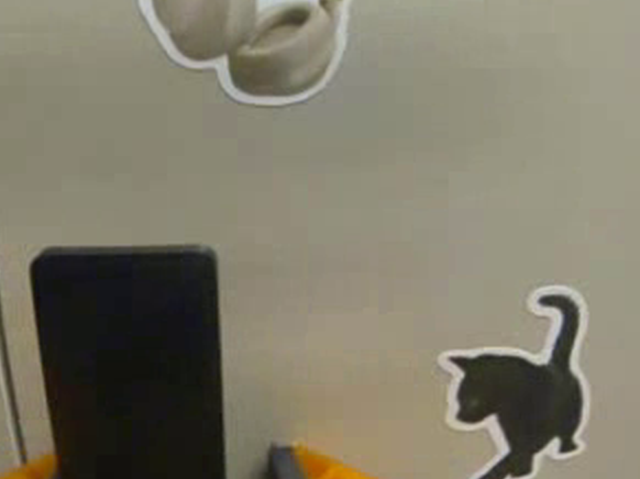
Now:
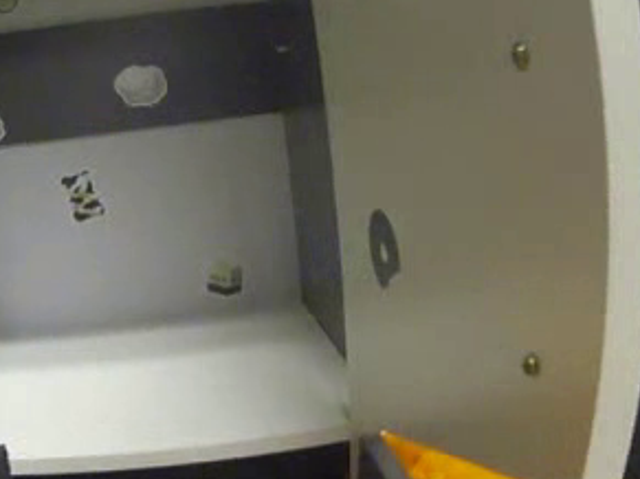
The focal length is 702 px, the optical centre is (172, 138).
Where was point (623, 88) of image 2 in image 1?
moved
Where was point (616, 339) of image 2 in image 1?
moved
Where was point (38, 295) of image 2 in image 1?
hidden
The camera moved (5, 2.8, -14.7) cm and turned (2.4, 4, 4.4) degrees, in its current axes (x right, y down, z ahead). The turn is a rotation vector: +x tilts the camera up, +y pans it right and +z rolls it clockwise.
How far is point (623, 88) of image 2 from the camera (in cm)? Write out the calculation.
Match in image 1: it moved, so can't triangulate
Estimated depth ≈ 12.0 cm
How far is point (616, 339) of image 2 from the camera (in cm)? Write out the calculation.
Match in image 1: it moved, so can't triangulate
Estimated depth ≈ 12.2 cm
